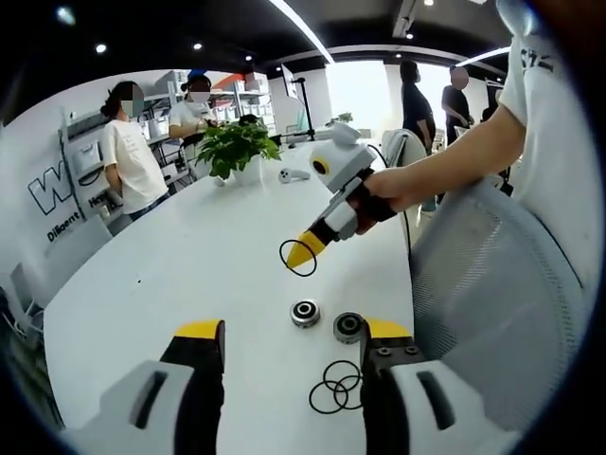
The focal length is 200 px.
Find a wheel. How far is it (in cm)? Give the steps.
Location: (305, 313)
Opposite edges: (291, 320), (318, 307)
Size in pixels = √((318 - 291)² + (320 - 307)²) = 30 px
Real size ≈ 4.1 cm
Distance = focal length · real size / size in pixels = 200 · 4.1 / 30 = 27.3 cm
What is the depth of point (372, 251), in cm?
37.0
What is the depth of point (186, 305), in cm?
31.0
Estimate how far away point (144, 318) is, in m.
0.282
